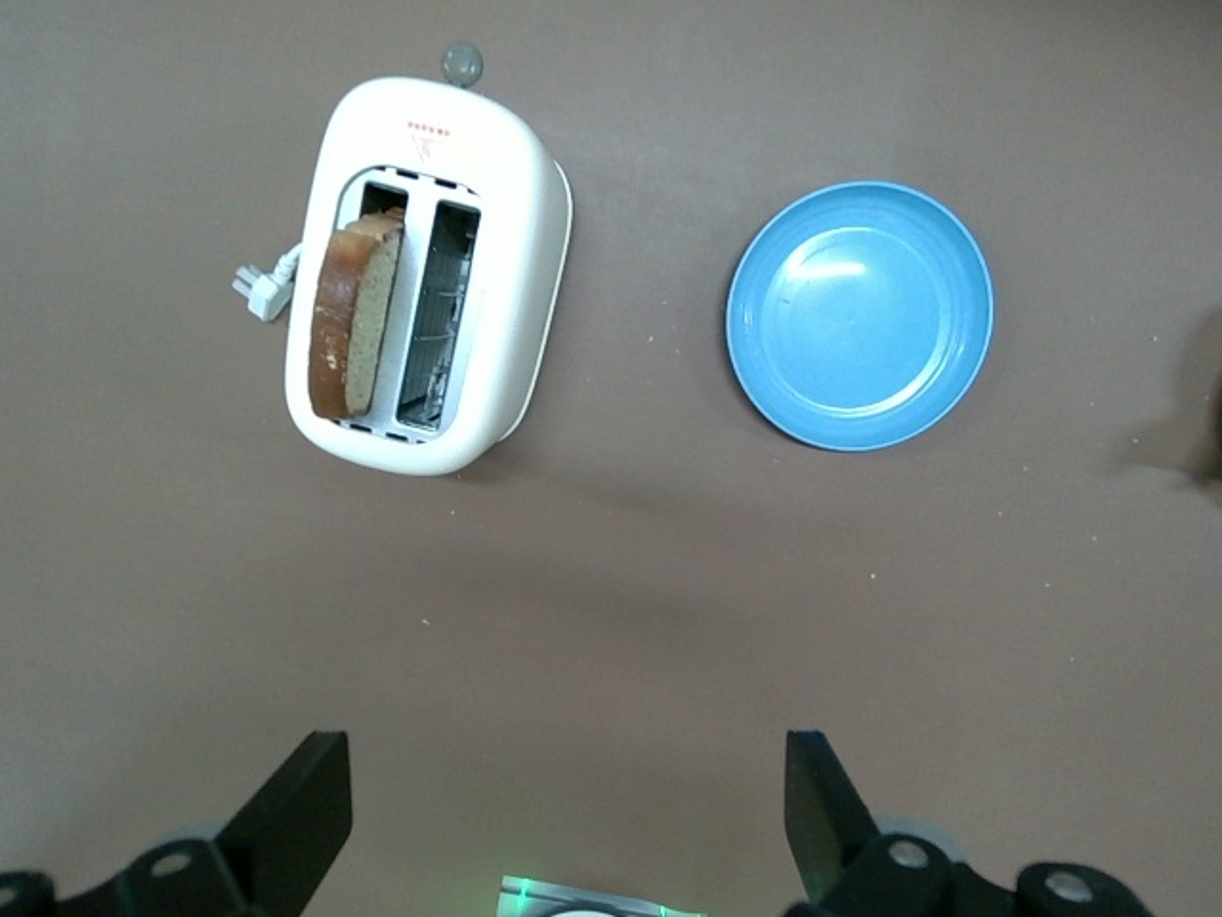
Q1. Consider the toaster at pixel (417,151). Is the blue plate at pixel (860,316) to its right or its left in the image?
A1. Right

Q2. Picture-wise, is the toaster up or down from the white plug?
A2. Up

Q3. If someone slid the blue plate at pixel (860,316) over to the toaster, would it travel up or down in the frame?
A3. Up

